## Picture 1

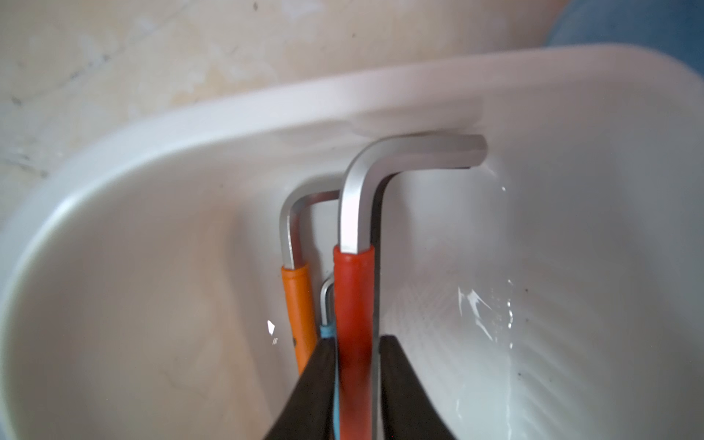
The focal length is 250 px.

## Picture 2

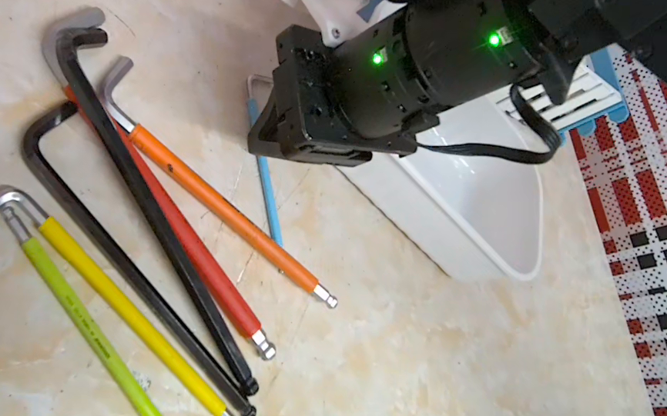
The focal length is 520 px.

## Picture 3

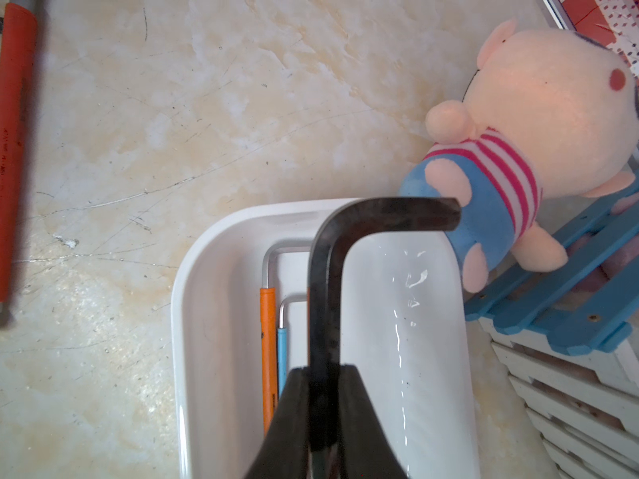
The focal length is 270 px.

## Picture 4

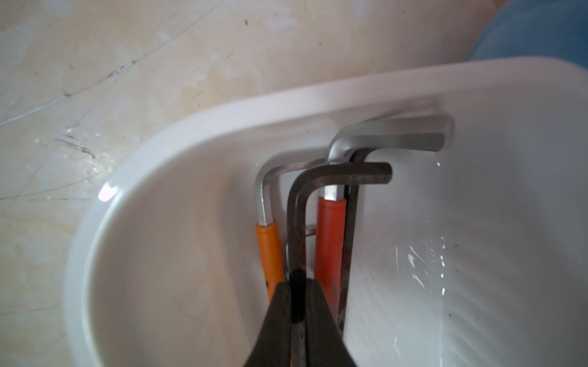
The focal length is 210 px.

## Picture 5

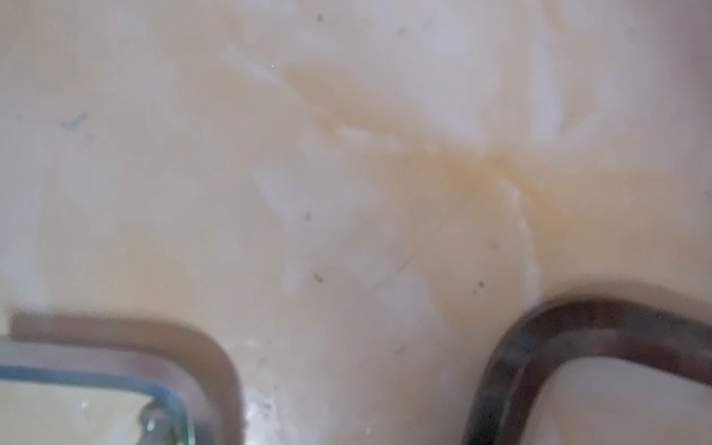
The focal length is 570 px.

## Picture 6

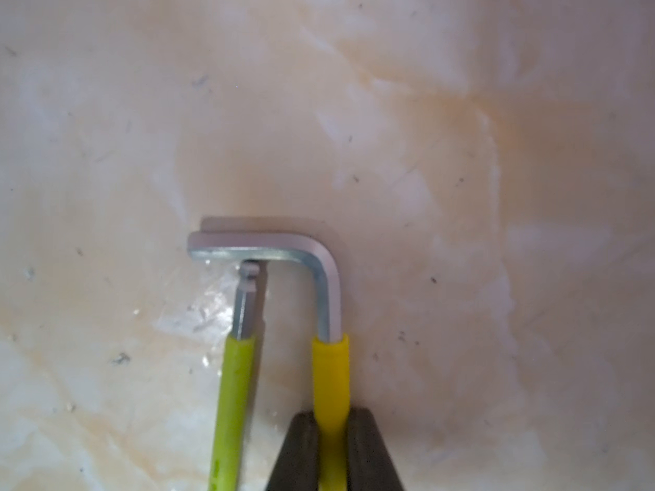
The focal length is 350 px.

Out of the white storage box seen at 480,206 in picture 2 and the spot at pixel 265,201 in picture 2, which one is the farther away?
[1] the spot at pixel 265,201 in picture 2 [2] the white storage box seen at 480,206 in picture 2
[2]
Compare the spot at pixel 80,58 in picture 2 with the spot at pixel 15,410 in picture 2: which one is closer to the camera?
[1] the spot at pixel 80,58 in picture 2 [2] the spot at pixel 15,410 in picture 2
[2]
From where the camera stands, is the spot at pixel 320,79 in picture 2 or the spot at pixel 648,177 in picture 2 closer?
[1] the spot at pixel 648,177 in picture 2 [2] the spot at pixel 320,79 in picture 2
[2]
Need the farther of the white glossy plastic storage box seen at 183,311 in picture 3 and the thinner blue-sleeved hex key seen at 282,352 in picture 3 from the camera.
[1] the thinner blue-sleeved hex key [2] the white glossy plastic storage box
[1]
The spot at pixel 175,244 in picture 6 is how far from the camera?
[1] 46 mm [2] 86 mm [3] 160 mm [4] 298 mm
[2]
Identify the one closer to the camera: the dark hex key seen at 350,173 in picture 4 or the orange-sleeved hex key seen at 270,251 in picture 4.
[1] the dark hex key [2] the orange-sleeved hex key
[1]
